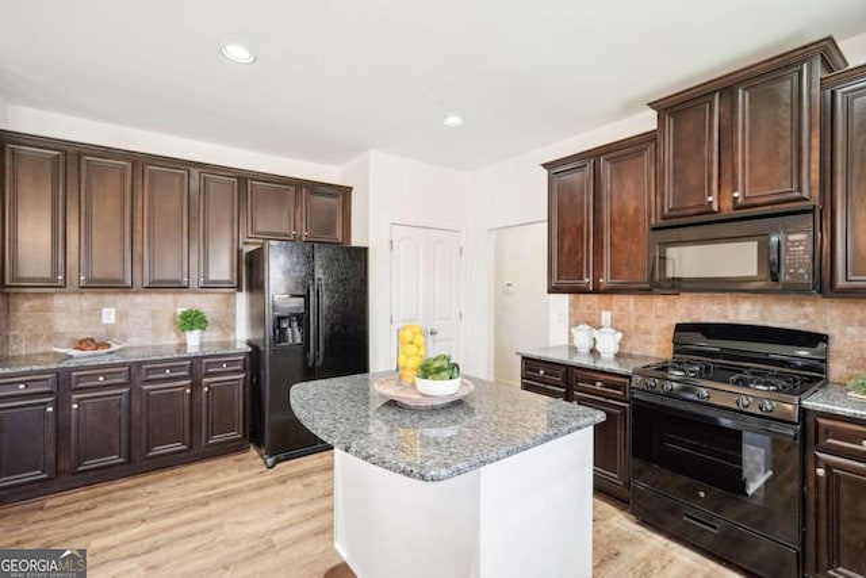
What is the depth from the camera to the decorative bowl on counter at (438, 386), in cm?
159.1
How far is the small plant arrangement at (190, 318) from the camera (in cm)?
351.2
